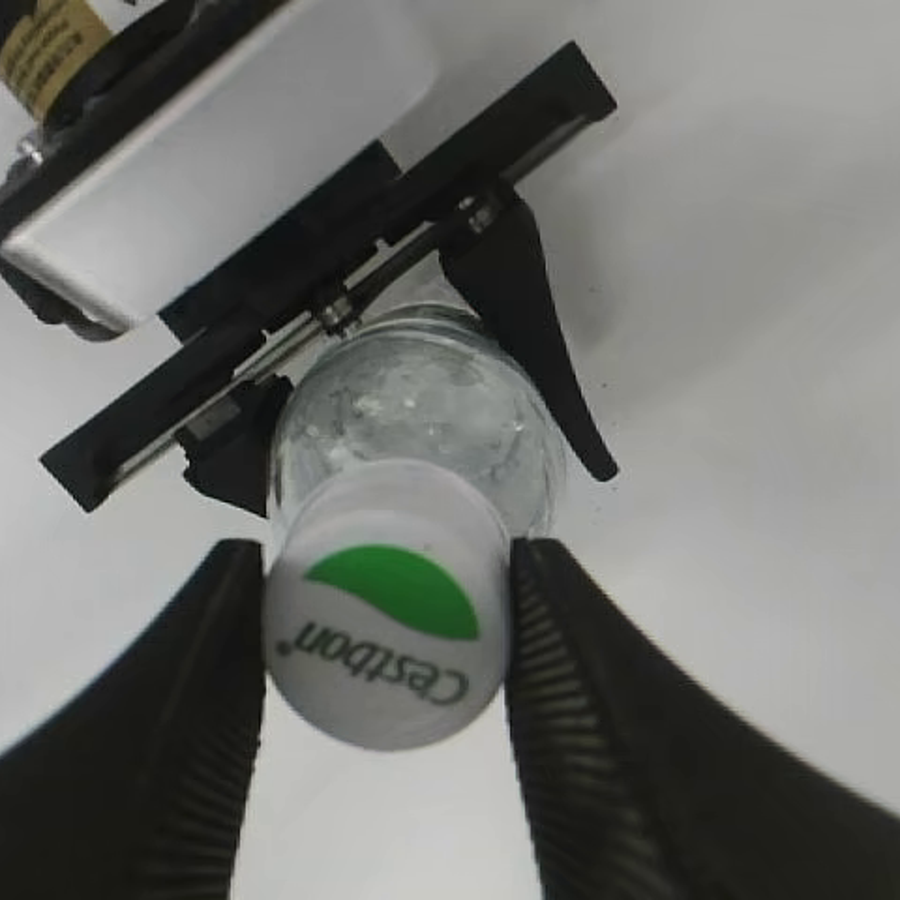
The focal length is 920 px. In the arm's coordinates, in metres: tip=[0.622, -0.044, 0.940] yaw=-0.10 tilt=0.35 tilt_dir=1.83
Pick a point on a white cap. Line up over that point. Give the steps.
White cap: at (387, 634)
Spot straight below the gripper: (389, 608)
Gap right in the image: about 0.003 m
Gap up in the image: about 0.004 m
Image right, in the arm's axes = (cos(yaw), sin(yaw)) = (cos(-0.10), sin(-0.10)) = (0.995, -0.100)
Image up, in the arm's axes = (-sin(yaw), cos(yaw)) = (0.100, 0.995)
Move = gap right * image right + gap up * image up = 0.003 * (0.995, -0.100) + 0.004 * (0.100, 0.995) = (0.003, 0.004) m
New position = tip + move = (0.622, -0.044) + (0.003, 0.004) = (0.625, -0.040) m
Distance to move = sqrt(0.003^2 + 0.004^2) = 0.005 m
Lined up already (within 0.02 m)? 0.005 < 0.02, so yes
